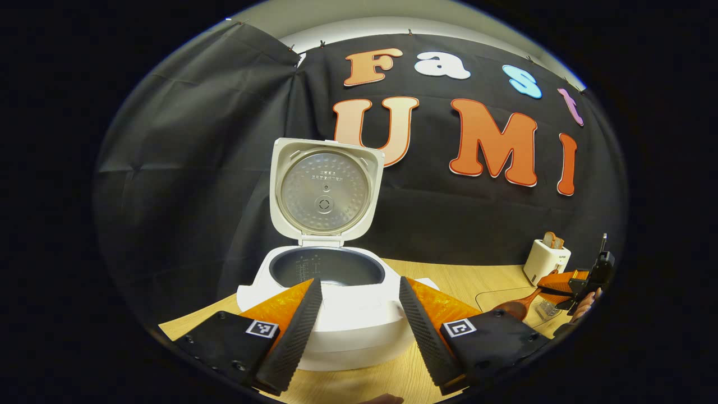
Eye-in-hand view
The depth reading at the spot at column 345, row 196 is 39.5 centimeters.
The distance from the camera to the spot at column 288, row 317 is 8.1 centimeters.
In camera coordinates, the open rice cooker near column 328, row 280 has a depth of 40.4 centimeters.
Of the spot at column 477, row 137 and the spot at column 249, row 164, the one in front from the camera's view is the spot at column 477, row 137.
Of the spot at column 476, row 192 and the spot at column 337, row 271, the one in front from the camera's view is the spot at column 337, row 271.
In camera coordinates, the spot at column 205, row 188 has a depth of 45.3 centimeters.
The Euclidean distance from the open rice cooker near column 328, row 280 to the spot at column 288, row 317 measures 35.1 centimeters.
